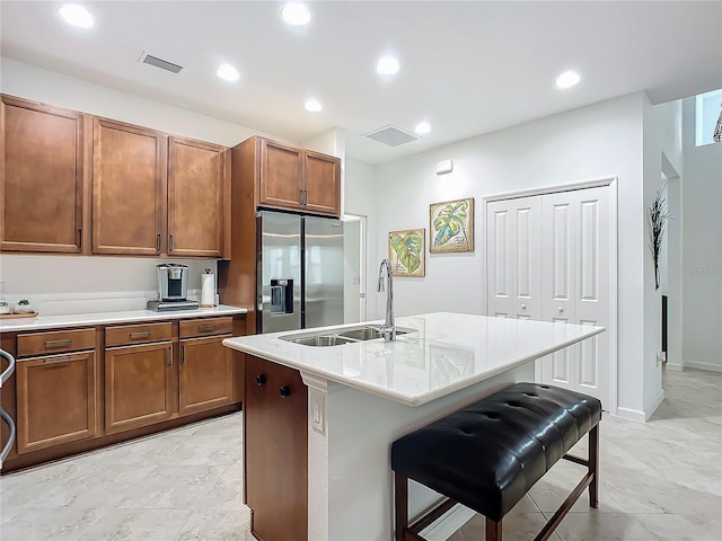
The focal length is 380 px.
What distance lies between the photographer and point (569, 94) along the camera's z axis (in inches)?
127

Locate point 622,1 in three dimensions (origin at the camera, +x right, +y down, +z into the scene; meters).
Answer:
(1.45, -1.50, 2.11)

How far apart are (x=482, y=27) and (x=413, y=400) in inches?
92.9

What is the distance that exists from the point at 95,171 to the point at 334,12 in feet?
6.80

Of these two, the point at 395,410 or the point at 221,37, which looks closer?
the point at 395,410

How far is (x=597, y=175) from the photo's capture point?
11.0 feet

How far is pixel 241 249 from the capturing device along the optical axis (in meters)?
3.42

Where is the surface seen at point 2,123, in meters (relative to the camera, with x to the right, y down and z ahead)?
(-2.33, -0.96, 2.47)

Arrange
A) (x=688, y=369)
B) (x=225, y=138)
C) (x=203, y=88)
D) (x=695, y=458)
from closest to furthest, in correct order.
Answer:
(x=695, y=458) → (x=203, y=88) → (x=225, y=138) → (x=688, y=369)

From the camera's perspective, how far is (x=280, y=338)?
177 centimetres

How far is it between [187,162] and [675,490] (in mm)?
4145

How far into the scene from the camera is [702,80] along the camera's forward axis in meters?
2.97

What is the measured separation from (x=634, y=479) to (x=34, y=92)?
486cm

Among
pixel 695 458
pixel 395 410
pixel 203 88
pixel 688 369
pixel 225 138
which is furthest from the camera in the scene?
pixel 688 369

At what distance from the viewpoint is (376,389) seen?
1069 mm

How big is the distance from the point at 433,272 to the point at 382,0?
308 centimetres

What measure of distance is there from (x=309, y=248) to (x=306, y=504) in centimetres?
249

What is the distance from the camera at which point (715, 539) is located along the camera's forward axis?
1770 mm

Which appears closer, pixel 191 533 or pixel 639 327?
pixel 191 533

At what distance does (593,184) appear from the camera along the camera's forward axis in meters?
3.38

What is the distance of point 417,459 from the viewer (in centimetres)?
144

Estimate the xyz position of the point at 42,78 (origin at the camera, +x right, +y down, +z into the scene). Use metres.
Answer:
(-2.40, -1.45, 2.85)

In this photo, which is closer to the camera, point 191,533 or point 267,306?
point 191,533
